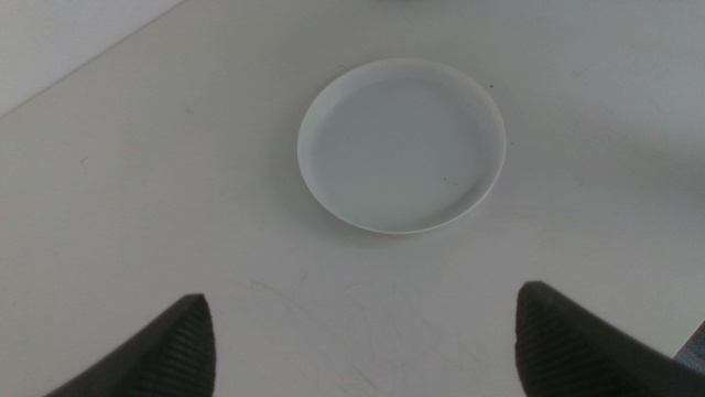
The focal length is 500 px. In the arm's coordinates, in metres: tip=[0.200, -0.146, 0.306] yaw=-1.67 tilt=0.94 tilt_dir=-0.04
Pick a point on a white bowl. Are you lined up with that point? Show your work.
White bowl: at (402, 143)
Spot straight below the gripper: below the picture
Gap right in the picture ≈ 0.022 m
Gap up in the picture ≈ 0.258 m
Picture right, in the arm's axes = (cos(yaw), sin(yaw)) = (cos(-1.67), sin(-1.67)) = (-0.099, -0.995)
Picture up, in the arm's axes = (-sin(yaw), cos(yaw)) = (0.995, -0.099)
Move = gap right × picture right + gap up × picture up = 0.022 × (-0.099, -0.995) + 0.258 × (0.995, -0.099) = (0.255, -0.047) m
Target = tip + move = (0.200, -0.146) + (0.255, -0.047) = (0.455, -0.193) m
Length of the move = √(0.255² + (-0.047)²) = 0.259 m
Lined up (within 0.02 m)? 0.259 ≥ 0.02, so no
